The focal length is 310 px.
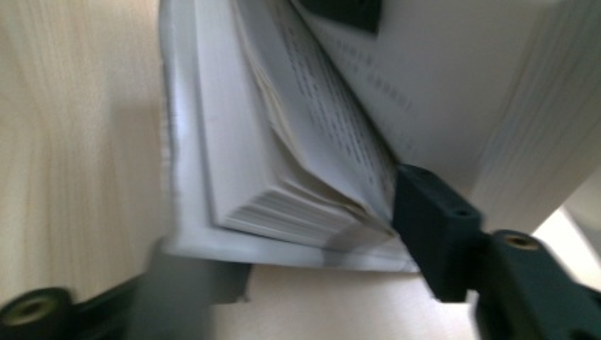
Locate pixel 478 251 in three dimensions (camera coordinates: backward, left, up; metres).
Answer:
(-0.070, -0.041, -0.019)

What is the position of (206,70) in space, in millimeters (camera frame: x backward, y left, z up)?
(-85, 26, 28)

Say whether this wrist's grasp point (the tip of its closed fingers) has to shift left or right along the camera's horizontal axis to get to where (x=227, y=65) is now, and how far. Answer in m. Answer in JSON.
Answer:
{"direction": "left", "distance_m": 0.029}

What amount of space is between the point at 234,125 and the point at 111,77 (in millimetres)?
108

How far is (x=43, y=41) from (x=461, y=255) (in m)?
0.184

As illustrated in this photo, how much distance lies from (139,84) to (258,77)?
99 mm

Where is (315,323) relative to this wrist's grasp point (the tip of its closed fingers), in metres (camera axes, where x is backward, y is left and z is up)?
(-0.035, 0.001, -0.068)

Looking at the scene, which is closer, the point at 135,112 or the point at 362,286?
the point at 135,112

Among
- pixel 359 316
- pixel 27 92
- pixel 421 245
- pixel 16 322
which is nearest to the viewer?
pixel 16 322

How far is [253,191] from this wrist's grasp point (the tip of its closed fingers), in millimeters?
47

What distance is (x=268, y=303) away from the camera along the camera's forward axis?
0.139m

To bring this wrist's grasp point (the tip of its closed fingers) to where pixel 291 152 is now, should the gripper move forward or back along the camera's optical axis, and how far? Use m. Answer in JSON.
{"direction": "back", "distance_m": 0.034}

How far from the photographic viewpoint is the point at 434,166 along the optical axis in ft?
0.310

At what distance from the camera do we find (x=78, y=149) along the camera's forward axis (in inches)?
4.95

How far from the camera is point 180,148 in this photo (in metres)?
0.073

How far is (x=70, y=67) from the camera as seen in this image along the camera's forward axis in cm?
14.0

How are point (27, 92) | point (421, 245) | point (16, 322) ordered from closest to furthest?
1. point (16, 322)
2. point (421, 245)
3. point (27, 92)

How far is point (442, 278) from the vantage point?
0.233 ft

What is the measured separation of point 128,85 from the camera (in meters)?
0.151

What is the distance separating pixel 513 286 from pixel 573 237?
451 mm

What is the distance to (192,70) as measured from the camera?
0.085 metres

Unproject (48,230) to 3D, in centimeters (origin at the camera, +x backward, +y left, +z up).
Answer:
(-10.9, 8.9, -2.2)

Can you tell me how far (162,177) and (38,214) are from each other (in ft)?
0.147

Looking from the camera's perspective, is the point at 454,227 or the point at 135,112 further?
the point at 135,112

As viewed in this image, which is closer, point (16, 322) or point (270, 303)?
point (16, 322)

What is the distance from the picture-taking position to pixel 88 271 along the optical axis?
109 millimetres
